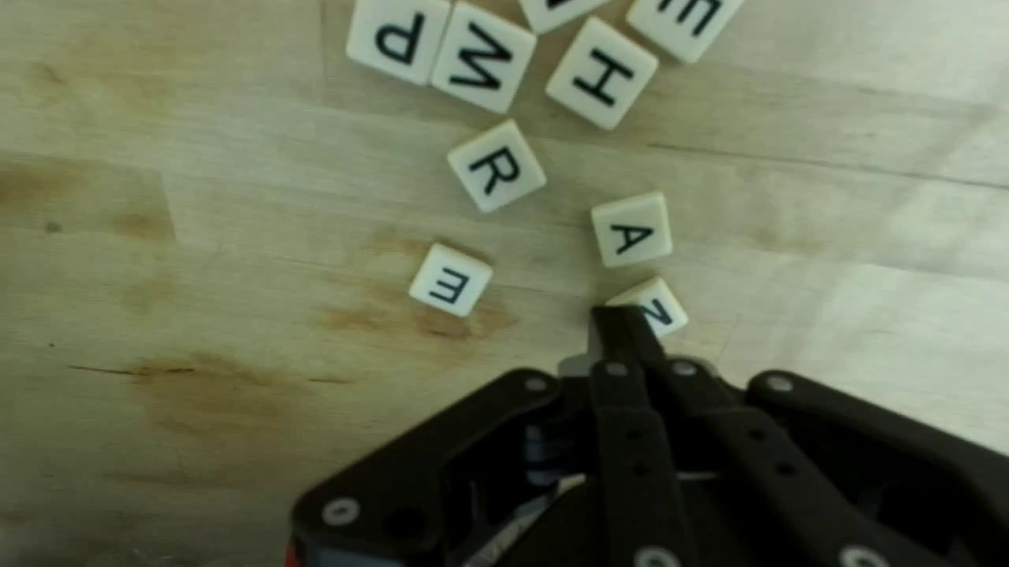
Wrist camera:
Not the length, the width: how wide is the tile at [632, 229]? Give it in cm.
=> 1.9
Camera distance of the tile at [632, 229]? Give it in cm.
=> 15.3
